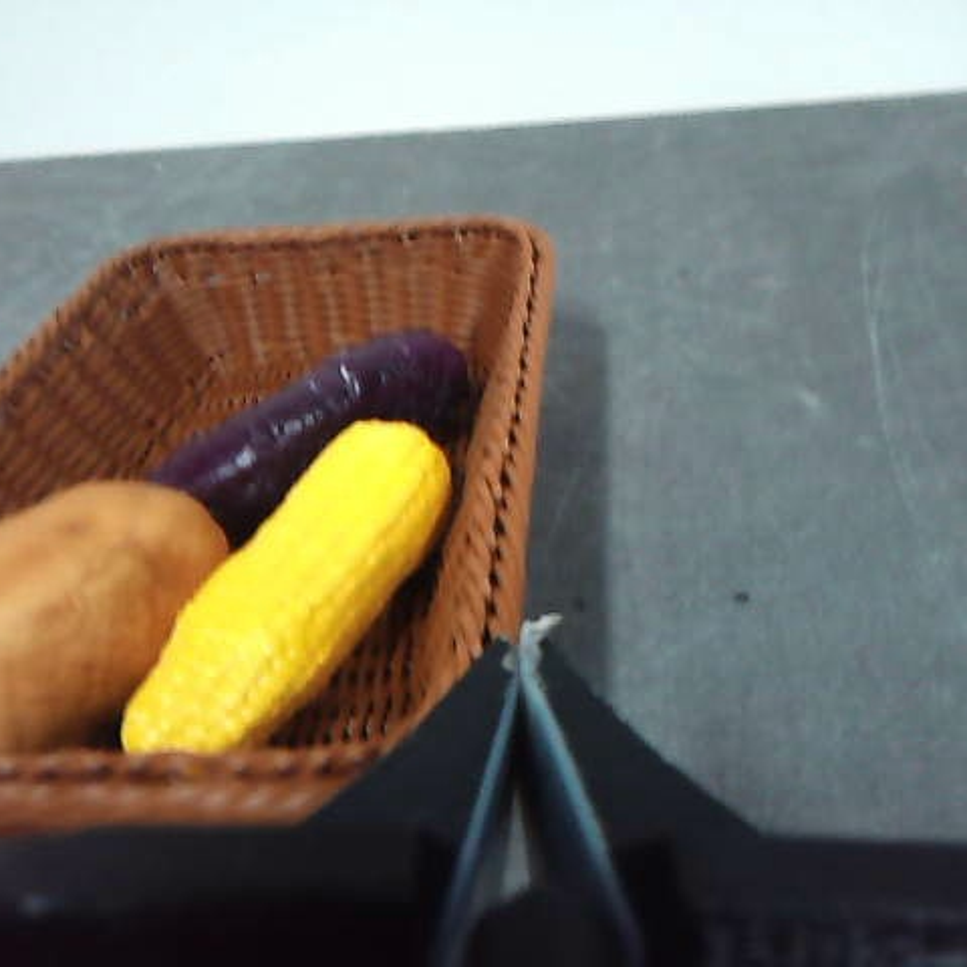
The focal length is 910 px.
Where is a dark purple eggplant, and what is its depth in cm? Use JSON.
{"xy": [240, 468], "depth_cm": 30.3}
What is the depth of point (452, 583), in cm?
25.1
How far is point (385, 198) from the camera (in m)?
0.61
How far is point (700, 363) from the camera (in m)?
0.41
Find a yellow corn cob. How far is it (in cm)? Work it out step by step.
Pixel: (262, 635)
Edges: (235, 557), (347, 652)
Size in pixels = sqrt((347 - 235)^2 + (652 - 557)^2) = 147 px
Actual size: about 4.1 cm
Distance = focal length * actual size / size in pixels = 910 * 4.1 / 147 = 25.4 cm
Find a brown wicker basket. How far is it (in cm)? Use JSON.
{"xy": [186, 327], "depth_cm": 41.1}
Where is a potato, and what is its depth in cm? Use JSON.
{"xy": [25, 643], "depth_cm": 22.2}
